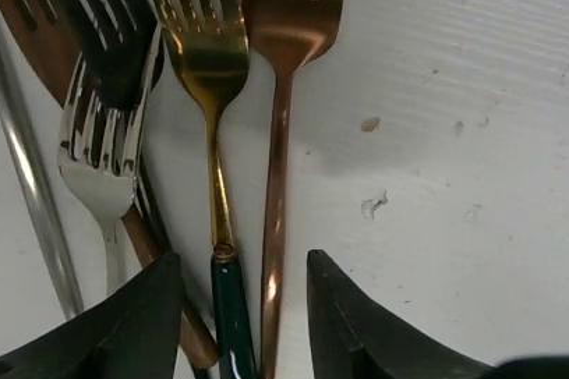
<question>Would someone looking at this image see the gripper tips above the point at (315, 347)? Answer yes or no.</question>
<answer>Yes.</answer>
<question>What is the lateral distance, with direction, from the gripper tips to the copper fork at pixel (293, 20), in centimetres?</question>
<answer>Looks like 1.3cm to the right.</answer>
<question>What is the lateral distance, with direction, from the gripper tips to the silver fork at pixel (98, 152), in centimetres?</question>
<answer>Looks like 4.3cm to the left.</answer>
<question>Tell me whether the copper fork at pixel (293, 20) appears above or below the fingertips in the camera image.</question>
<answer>The copper fork at pixel (293, 20) appears above the fingertips in the camera image.</answer>
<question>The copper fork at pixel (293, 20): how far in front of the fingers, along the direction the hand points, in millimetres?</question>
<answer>46mm from the fingertips.</answer>
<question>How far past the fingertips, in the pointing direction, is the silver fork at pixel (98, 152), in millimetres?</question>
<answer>32mm in the pointing direction.</answer>
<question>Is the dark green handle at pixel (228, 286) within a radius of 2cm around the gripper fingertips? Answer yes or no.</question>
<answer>No.</answer>
